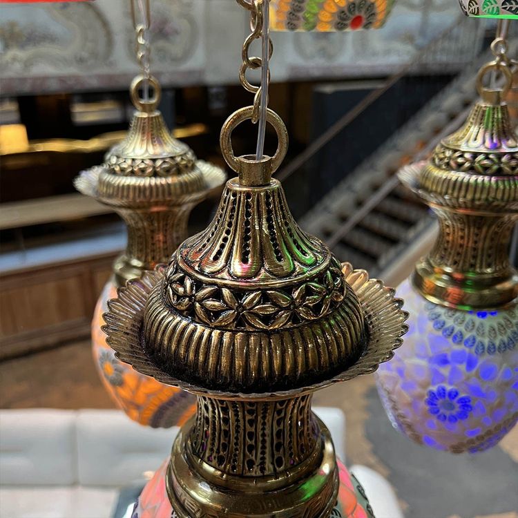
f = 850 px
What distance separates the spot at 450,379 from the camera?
About 646 millimeters.
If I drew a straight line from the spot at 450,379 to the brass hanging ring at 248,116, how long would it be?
Best guess: 317 millimeters.
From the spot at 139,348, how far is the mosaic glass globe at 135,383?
Roughly 246 millimeters in a straight line.
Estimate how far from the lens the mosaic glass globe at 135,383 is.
That's 679 millimeters.
